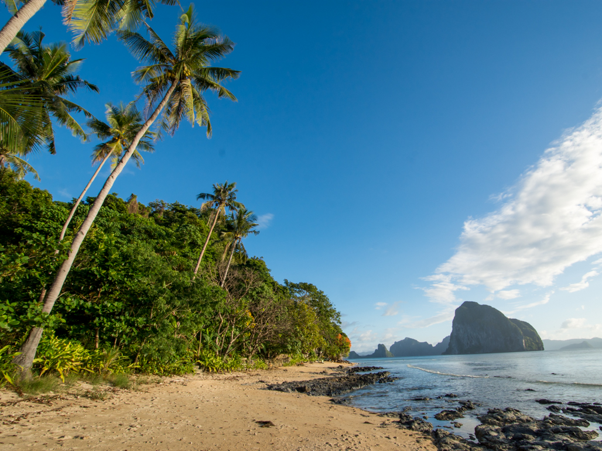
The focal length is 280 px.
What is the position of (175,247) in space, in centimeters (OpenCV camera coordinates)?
(-1145, 201, 2578)

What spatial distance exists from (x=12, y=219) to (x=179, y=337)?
18001mm

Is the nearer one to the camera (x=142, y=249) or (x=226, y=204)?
(x=142, y=249)

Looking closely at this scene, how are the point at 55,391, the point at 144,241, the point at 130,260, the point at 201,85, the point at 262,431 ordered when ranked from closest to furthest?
1. the point at 262,431
2. the point at 55,391
3. the point at 130,260
4. the point at 201,85
5. the point at 144,241

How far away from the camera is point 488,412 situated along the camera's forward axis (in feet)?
35.7

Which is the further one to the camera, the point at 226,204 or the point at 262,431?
the point at 226,204

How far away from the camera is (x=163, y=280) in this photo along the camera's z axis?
11.8 meters

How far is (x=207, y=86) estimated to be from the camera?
13.2 m

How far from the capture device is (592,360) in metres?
43.8

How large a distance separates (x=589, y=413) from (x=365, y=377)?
57.0ft

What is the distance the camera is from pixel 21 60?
1358 centimetres

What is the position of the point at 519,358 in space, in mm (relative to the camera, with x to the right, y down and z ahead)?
(47441, 29038, 59210)

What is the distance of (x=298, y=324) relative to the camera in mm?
29255

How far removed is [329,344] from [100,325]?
4439cm

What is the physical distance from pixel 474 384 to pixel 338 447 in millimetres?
21196

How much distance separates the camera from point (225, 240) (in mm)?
28193

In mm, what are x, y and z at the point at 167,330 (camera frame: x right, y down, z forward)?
(-5136, 4044, 10803)

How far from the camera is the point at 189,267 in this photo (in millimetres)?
21901

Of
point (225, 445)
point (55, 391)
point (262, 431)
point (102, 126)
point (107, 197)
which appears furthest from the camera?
point (107, 197)

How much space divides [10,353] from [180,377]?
6951 mm

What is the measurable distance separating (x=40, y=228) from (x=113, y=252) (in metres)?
13.5

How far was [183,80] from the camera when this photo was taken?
11.7m

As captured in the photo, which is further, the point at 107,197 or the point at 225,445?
the point at 107,197
